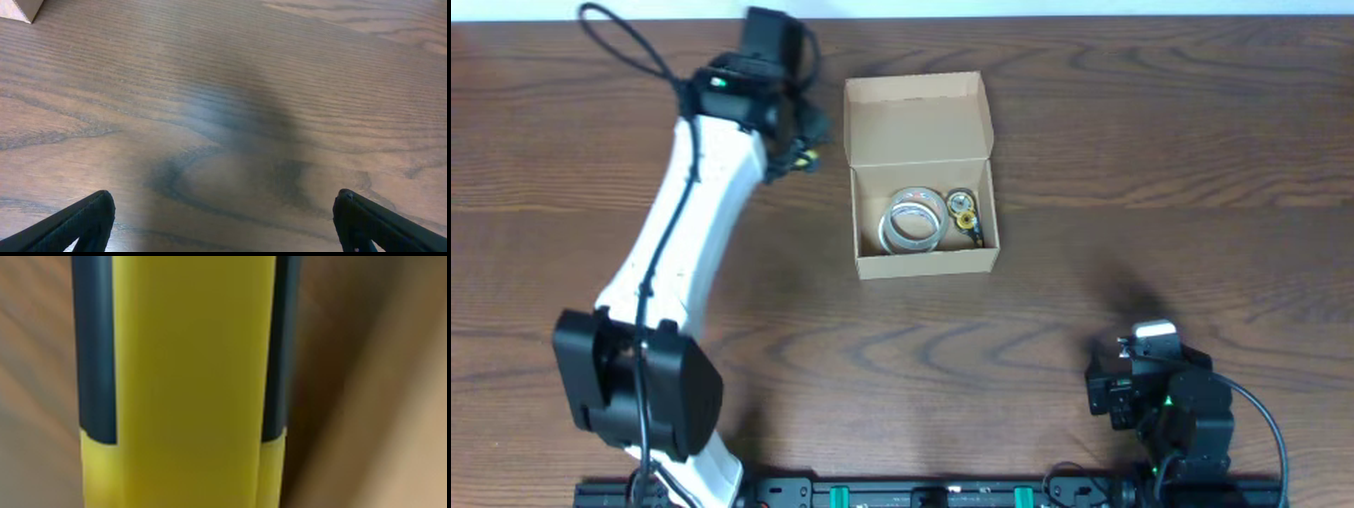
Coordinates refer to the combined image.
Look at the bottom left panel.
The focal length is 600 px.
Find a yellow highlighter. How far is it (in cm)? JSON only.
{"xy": [183, 359], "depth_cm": 6.7}
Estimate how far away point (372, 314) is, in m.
0.293
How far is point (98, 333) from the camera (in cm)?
6.7
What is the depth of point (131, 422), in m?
0.070
